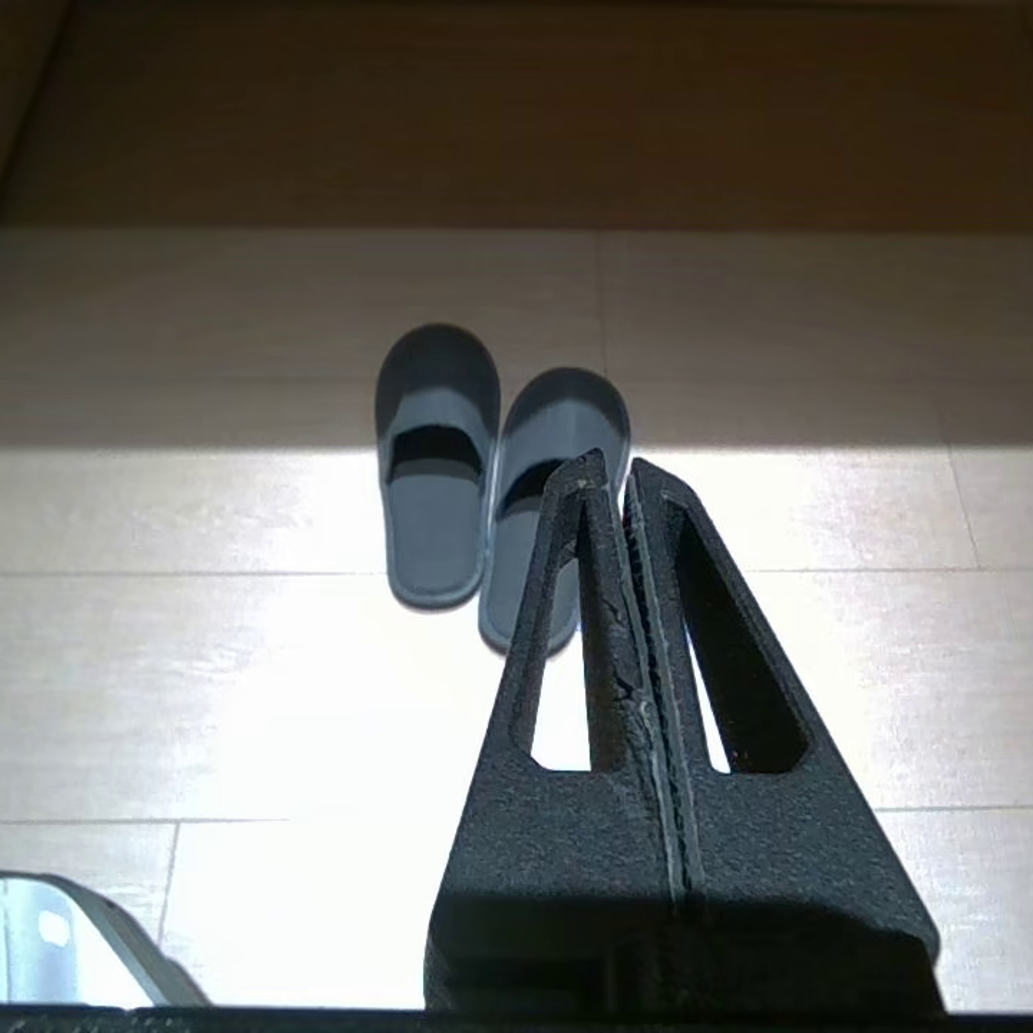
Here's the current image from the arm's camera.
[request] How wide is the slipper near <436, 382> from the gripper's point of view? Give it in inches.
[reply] 3.7 inches
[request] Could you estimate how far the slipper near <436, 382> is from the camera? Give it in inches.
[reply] 30.5 inches
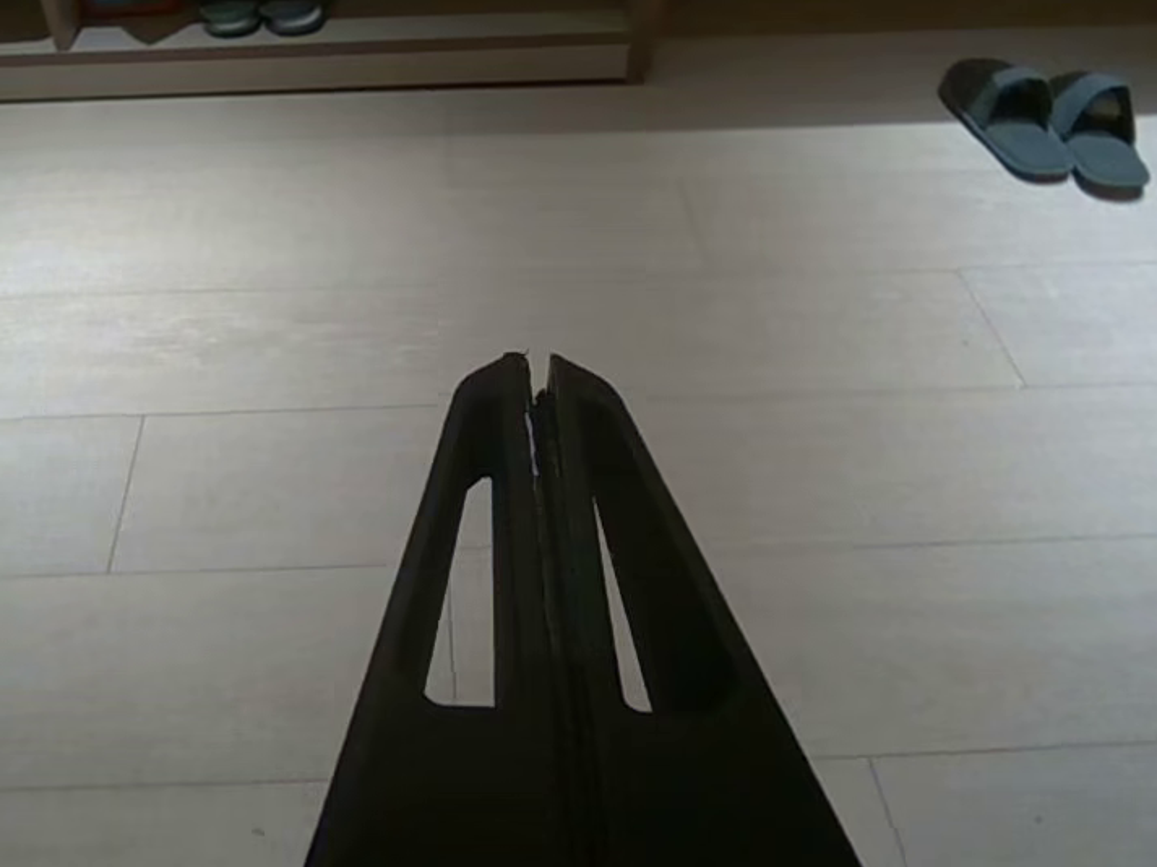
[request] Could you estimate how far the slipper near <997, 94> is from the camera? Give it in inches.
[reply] 54.3 inches
